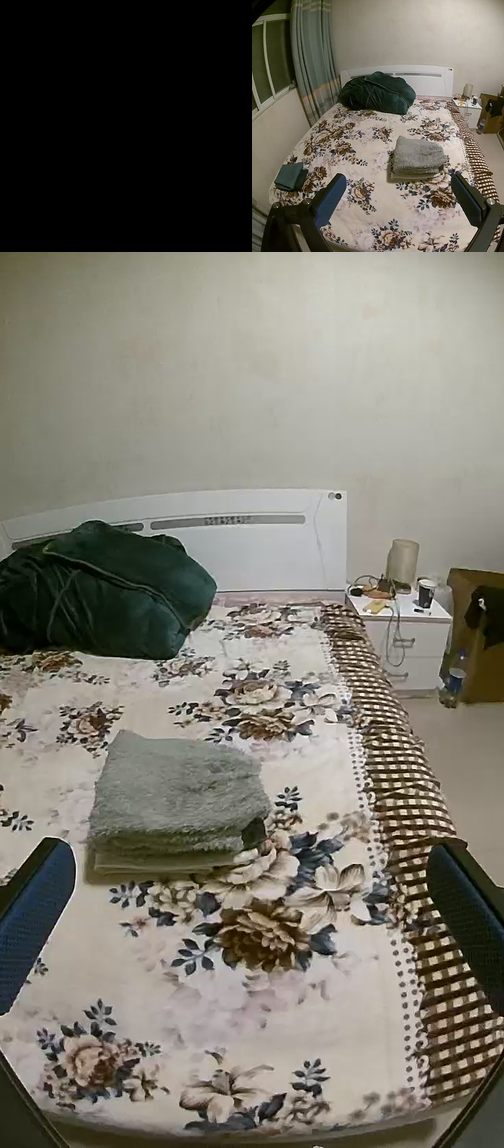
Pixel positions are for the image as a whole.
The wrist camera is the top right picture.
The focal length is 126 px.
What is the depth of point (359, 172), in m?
0.732
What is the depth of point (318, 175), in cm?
69.6
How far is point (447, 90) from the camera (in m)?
1.693
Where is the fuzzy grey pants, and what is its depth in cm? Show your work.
Pixel: (417, 157)
Opposite edges: (394, 155), (443, 163)
Size in pixels = √((443 - 394)² + (163 - 155)²) = 50 px
Real size ≈ 28.6 cm
Depth = focal length × real size / size in pixels = 126 × 28.6 / 50 = 72.1 cm
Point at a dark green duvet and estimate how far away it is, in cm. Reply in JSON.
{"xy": [377, 93], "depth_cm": 132.5}
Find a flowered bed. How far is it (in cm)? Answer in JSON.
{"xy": [359, 153], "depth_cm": 85.1}
